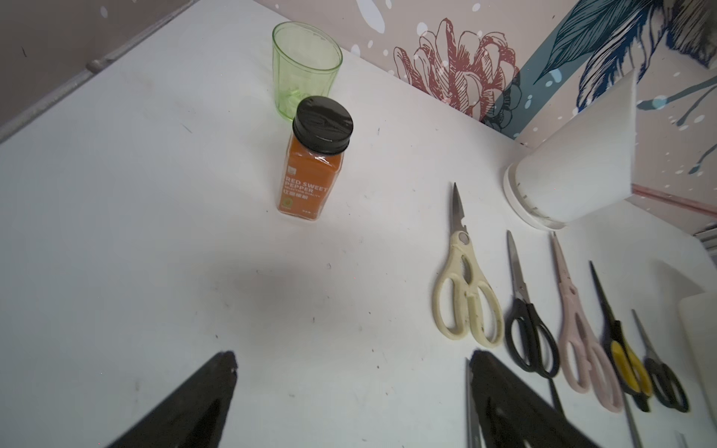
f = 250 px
Q1. Compute the distance along the gripper's forward axis from the finger tips to the pink scissors.
A. 0.467 m
B. 0.266 m
C. 0.086 m
D. 0.151 m
A1. D

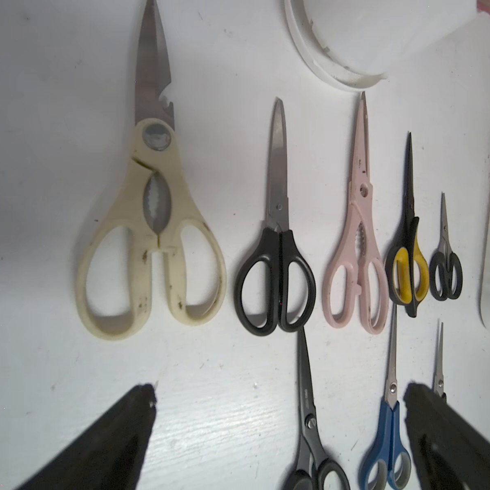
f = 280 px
Q2. Compute the distance along the gripper's forward axis from the finger tips to the yellow-black scissors near (406,293).
A. 0.159 m
B. 0.070 m
C. 0.241 m
D. 0.105 m
A2. A

